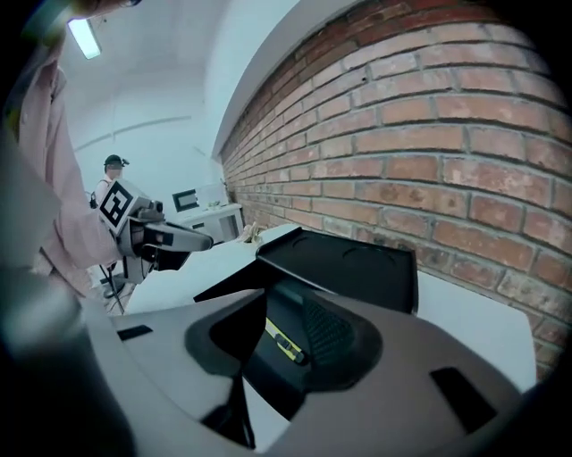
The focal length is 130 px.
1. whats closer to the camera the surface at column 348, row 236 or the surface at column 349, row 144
The surface at column 349, row 144
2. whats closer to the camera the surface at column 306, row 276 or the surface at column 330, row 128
The surface at column 306, row 276
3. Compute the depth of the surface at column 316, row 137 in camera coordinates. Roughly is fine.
37 centimeters
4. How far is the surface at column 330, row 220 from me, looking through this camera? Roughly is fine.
42 centimeters
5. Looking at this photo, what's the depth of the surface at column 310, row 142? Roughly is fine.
40 centimeters
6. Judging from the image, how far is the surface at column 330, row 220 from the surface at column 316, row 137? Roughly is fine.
27 centimeters
